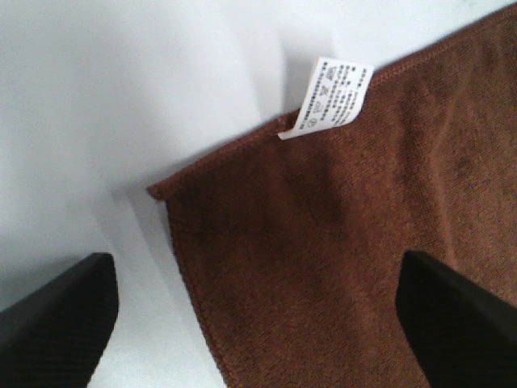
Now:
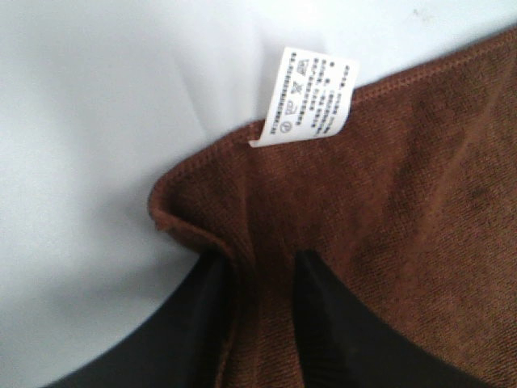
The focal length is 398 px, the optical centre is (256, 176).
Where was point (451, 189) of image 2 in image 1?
[443, 161]
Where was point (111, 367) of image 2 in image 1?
on the gripper
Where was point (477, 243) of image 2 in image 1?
[464, 204]
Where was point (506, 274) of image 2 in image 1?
[486, 229]
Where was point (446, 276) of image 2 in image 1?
[442, 233]
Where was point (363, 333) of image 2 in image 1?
on the gripper
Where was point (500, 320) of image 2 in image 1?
[484, 267]
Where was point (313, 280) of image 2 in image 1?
on the gripper
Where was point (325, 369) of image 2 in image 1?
on the gripper
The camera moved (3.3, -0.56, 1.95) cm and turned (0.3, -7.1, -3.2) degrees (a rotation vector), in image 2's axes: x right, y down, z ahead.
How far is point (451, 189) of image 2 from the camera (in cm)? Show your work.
Match in image 1: (443, 161)
Lens distortion: small
With the camera's turn undone = (443, 161) rotated by (-0.3, 7.1, 3.2) degrees = (508, 175)
Shift in x = 508 - 451 = 57 px
Pixels from centre = 508 - 256 = 252 px
Depth = (focal length × move right - pixels from centre × move ahead) / shift = (398 × 3.3 - 252 × 1.95) / 57 = (1313.4 - 491.4) / 57 = 822 / 57 = 14.4 cm
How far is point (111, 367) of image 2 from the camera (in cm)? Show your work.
Match in image 1: it moves with the camera, so can't triangulate
Depth by eye ≈ 6.4 cm
